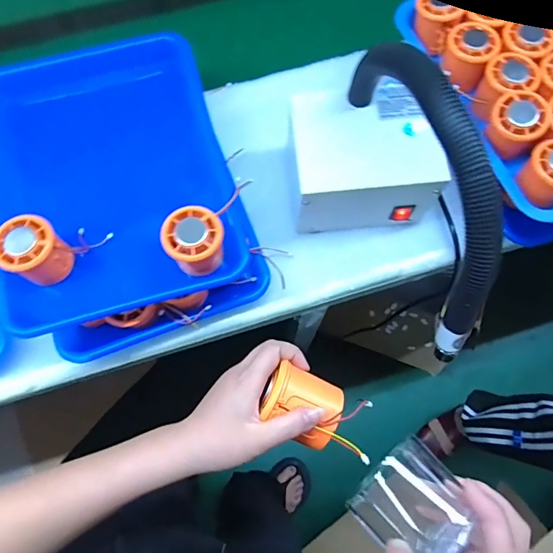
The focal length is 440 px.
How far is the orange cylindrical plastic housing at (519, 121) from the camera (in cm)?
47.4
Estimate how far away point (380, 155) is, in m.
0.463
